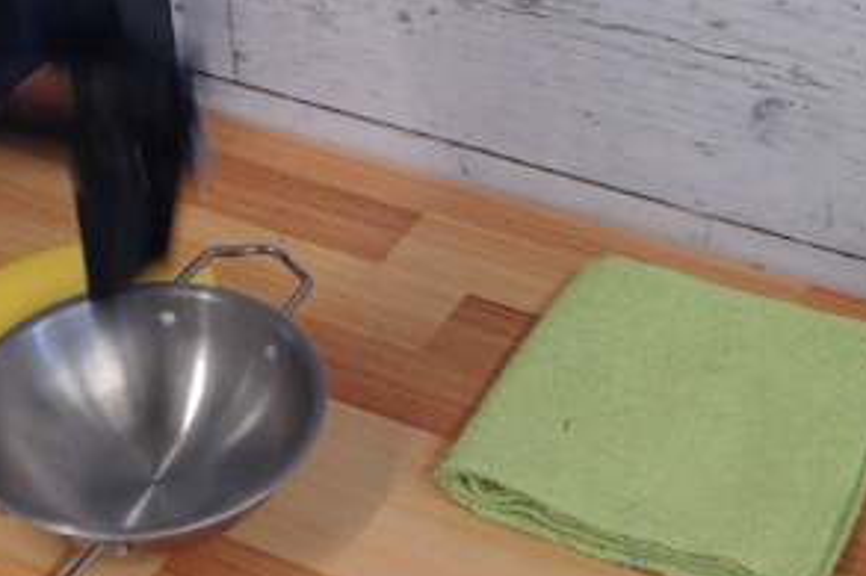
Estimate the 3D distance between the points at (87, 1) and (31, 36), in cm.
2.7
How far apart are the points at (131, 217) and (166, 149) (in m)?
0.02
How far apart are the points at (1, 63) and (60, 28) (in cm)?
1.8
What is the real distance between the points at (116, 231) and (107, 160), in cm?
1.8
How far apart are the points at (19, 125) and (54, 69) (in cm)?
2.4
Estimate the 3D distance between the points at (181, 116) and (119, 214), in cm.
2.7
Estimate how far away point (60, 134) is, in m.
0.43
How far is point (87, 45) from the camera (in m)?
0.42
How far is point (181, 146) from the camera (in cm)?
41.9
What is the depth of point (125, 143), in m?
0.41
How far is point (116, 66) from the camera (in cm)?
41.0
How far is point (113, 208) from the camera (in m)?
0.42
